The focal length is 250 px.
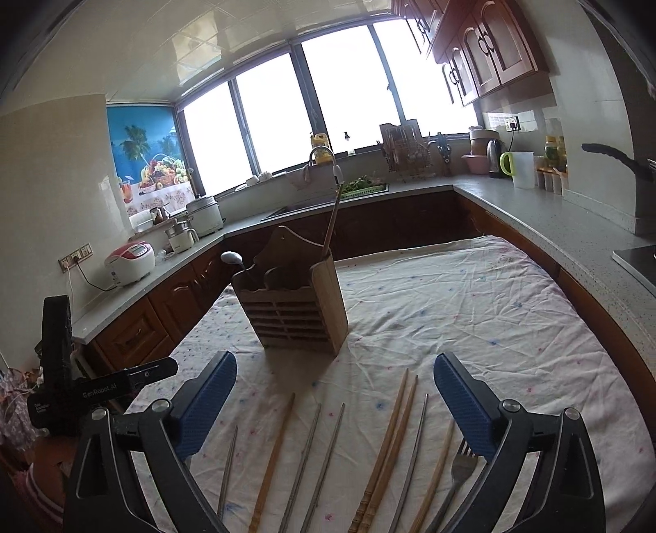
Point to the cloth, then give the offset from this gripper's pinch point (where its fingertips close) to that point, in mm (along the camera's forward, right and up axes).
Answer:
(472, 304), offset (240, 226, -1)

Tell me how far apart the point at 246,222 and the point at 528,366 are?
5.881 ft

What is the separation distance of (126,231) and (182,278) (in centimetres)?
69.9

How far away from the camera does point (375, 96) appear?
5.122ft

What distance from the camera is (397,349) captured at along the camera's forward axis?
0.335 metres

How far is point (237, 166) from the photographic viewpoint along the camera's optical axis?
204.4cm

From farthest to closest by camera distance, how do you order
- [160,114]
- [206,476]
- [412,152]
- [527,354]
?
1. [160,114]
2. [412,152]
3. [527,354]
4. [206,476]

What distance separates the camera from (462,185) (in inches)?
41.10

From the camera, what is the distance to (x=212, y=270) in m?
1.419

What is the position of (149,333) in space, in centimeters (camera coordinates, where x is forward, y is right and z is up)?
(92.6, -85.4, -24.4)

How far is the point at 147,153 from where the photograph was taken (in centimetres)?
150.9

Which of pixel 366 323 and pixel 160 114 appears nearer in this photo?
pixel 366 323

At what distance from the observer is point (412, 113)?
1.565 m

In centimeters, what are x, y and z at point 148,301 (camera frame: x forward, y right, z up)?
(94.7, -86.4, -9.6)

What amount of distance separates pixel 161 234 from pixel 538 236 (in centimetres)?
211.0

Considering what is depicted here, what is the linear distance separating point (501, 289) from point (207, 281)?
4.697ft

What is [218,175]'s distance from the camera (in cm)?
211.1

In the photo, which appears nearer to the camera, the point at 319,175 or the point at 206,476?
the point at 206,476
